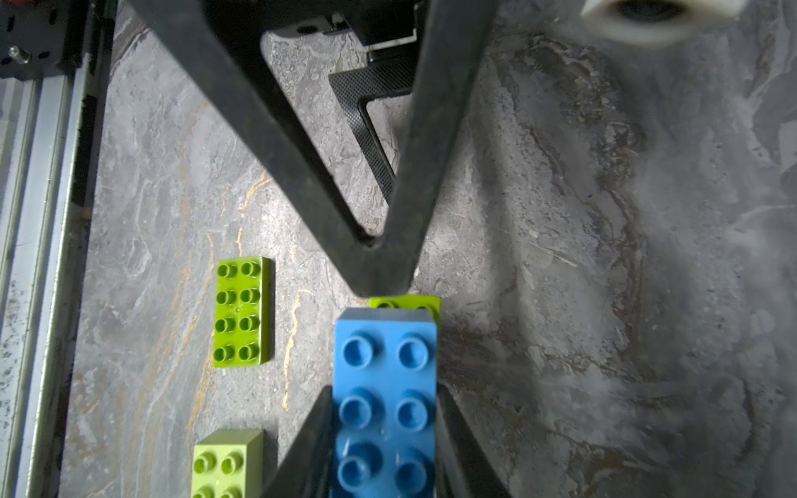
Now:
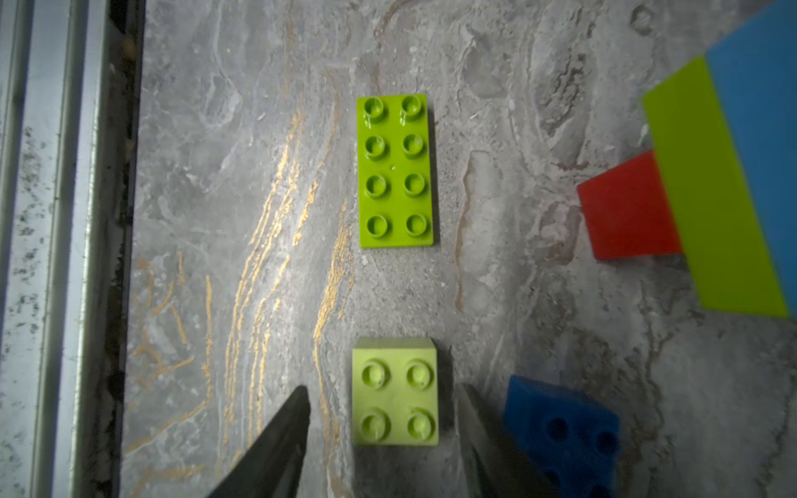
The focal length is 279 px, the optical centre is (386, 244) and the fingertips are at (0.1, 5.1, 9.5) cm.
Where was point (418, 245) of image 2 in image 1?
[252, 365]
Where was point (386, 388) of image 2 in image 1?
[213, 473]
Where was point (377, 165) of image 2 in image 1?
[228, 308]
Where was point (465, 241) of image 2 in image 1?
[291, 357]
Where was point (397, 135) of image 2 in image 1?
[240, 288]
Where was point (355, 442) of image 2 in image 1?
out of view
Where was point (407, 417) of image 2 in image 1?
[221, 495]
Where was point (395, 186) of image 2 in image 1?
[237, 324]
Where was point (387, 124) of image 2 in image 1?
[235, 279]
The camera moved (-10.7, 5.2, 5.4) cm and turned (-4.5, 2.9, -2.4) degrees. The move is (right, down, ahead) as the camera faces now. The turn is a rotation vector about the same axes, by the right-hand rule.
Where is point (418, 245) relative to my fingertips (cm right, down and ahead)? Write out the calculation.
Match in image 1: (252, 365)
Lens distortion: small
Corrected for the turn = (252, 365) rotated by (4.5, -2.9, 2.4) degrees = (234, 337)
Parallax in x = 234 - 418 = -184 px
Pixels from centre = 234 - 386 = -152 px
Depth = (focal length * move right - pixels from centre * move ahead) / parallax = (279 * (-10.7) - (-152) * 5.4) / (-184) = (-2985.3 - (-820.8)) / (-184) = -2164.5 / (-184) = 11.8 cm
Right of the camera = (x - centre x) * depth / focal length = (418 - 386) * 11.8 / 279 = 1.4 cm
Down from the camera = (y - centre y) * depth / focal length = (245 - 244) * 11.8 / 279 = 0.0 cm
Offset = (right, down, depth) - fingertips = (1.4, 0.0, 11.8) - (0.1, 5.1, 9.5) = (1.3, -5.1, 2.3) cm
Would closing now pinch that exact spot? no
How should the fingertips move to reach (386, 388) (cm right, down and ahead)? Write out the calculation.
Match in image 1: (213, 473)
Lens distortion: small
Corrected for the turn = (213, 473) rotated by (4.5, -2.9, 2.4) degrees = (195, 438)
Parallax in x = 195 - 386 = -191 px
Pixels from centre = 195 - 386 = -191 px
Depth = (focal length * move right - pixels from centre * move ahead) / parallax = (279 * (-10.7) - (-191) * 5.4) / (-191) = (-2985.3 - (-1031.4)) / (-191) = -1953.9 / (-191) = 10.2 cm
Right of the camera: about 0.0 cm
Down from the camera: about 5.0 cm
Offset = (right, down, depth) - fingertips = (0.0, 5.0, 10.2) - (0.1, 5.1, 9.5) = (-0.1, -0.1, 0.7) cm
Would closing now pinch that exact spot? maybe
